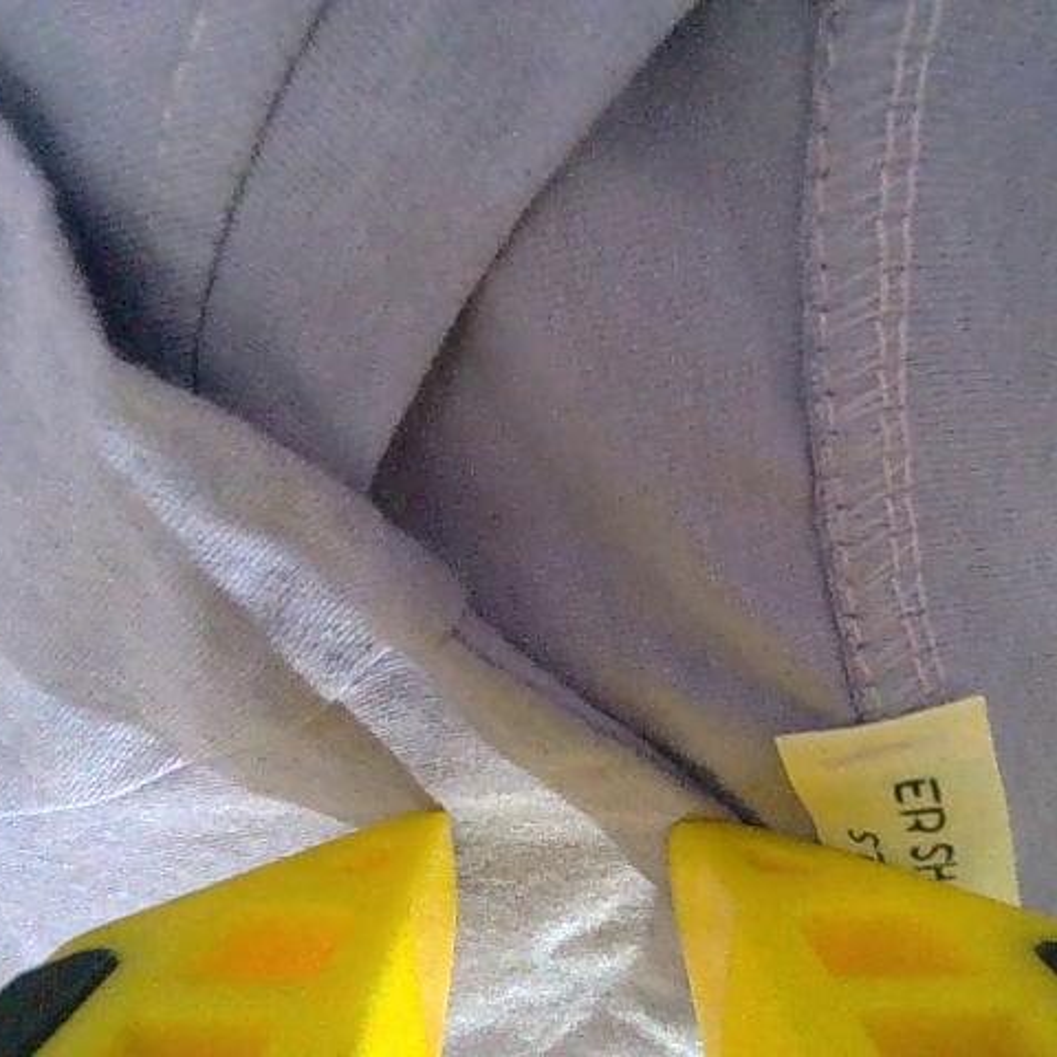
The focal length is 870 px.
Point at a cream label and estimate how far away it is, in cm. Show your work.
Location: (919, 804)
Opposite edges: (820, 836), (1005, 798)
Span in pixels = sqrt((1005 - 820)^2 + (836 - 798)^2) = 189 px
Real span: about 1.7 cm
Distance from the camera = focal length * real span / span in pixels = 870 * 1.7 / 189 = 7.8 cm
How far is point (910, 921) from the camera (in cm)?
6.9
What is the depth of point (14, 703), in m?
0.088
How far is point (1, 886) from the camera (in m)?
0.108
